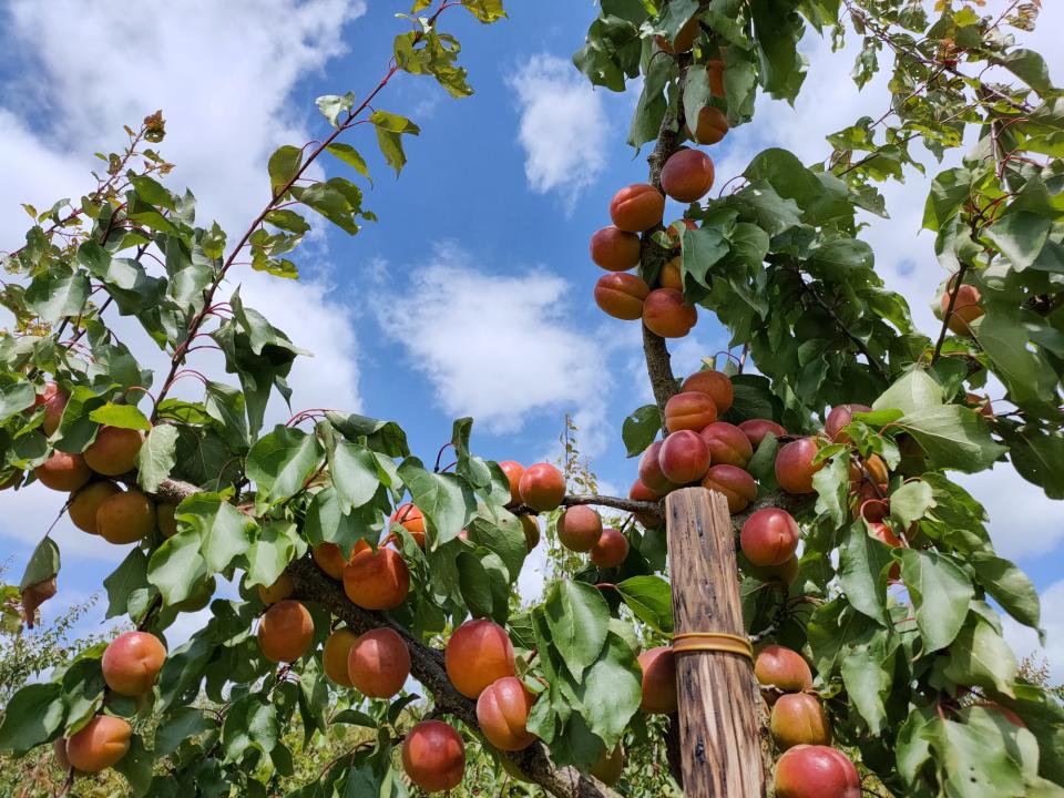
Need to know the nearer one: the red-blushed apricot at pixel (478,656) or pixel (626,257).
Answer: red-blushed apricot at pixel (478,656)
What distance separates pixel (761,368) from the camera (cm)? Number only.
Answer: 90.0
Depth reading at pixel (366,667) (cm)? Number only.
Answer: 68.0
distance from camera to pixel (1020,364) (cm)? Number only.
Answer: 65.7
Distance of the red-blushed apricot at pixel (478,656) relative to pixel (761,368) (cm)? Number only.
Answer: 38.7
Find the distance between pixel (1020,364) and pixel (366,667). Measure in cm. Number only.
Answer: 48.2
